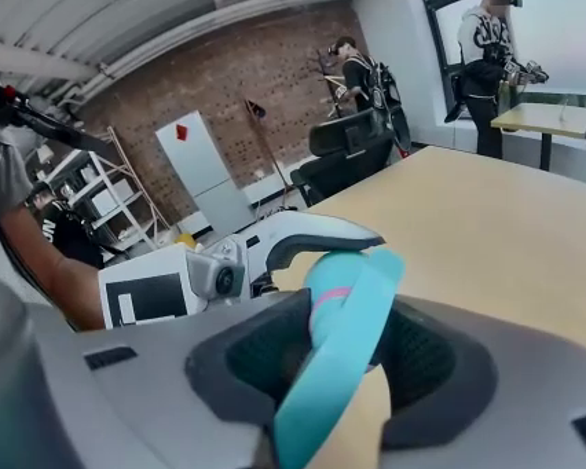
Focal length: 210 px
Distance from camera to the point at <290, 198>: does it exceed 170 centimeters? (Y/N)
Y.
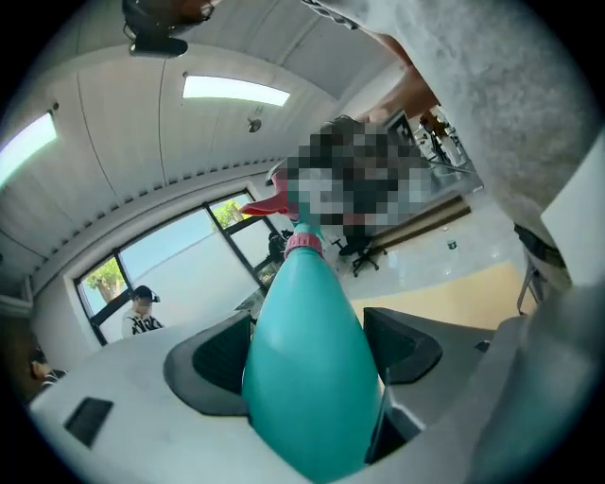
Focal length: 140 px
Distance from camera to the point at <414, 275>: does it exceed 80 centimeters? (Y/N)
Y.
